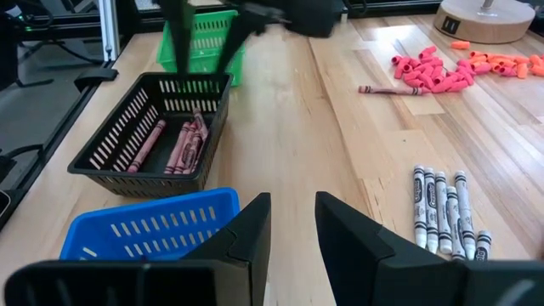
Would you say the maroon crayon at x=148, y=144 is left or right of the gripper? Answer: left
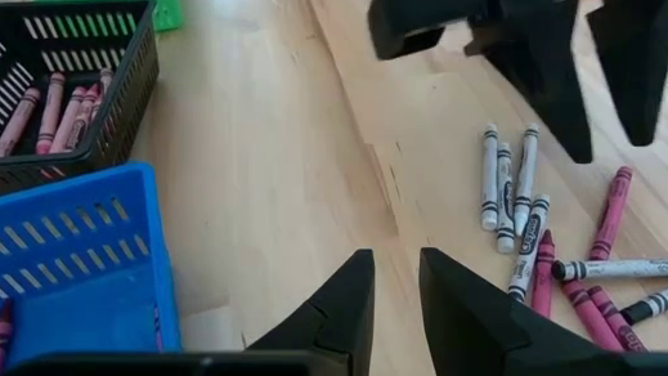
Would you say the white crayon at x=491, y=133 is left or right of the gripper? Answer: right
